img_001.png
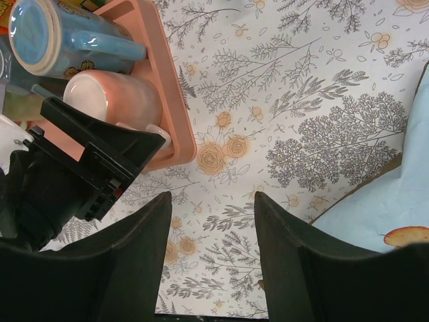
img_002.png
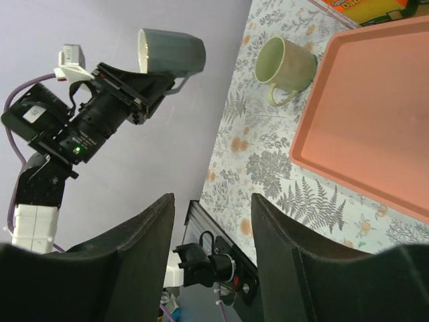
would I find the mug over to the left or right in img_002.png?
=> right
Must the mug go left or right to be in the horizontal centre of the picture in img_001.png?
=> right
